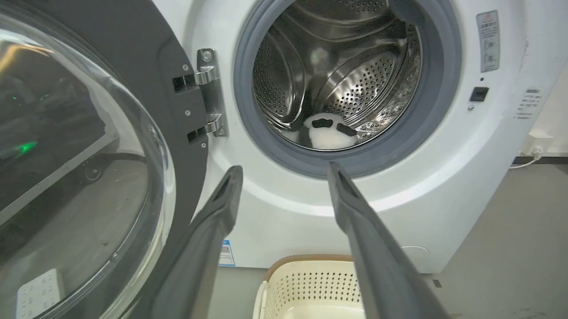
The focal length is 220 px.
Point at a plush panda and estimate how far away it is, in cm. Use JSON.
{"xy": [324, 132], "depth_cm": 53.8}
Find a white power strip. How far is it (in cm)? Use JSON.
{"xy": [46, 297], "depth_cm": 22.0}
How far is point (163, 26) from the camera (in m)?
0.235
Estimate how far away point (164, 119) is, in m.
0.264
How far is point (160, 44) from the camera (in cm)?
23.8
